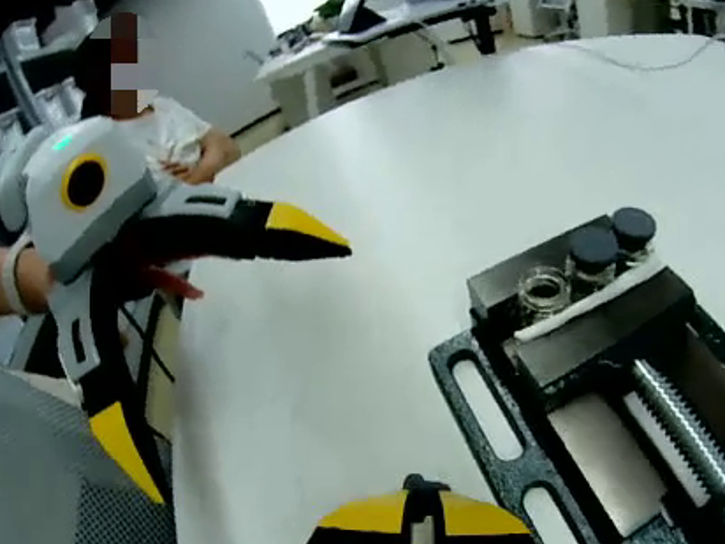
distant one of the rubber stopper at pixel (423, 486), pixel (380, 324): Pixel (380, 324).
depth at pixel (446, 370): 17 cm.
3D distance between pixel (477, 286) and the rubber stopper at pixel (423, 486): 8 cm.
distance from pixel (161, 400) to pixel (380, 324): 162 cm.
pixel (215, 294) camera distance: 31 cm.
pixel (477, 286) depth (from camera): 15 cm.
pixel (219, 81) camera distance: 364 cm.
